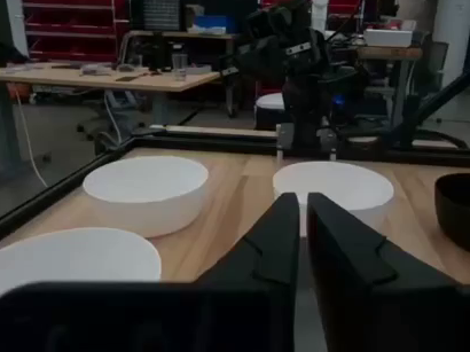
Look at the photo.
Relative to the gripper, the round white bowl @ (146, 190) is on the left.
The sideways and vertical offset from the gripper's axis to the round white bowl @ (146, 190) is 18.9 centimeters to the left and 17.4 centimeters down.
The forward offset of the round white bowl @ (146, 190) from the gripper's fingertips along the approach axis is 36.5 centimeters.
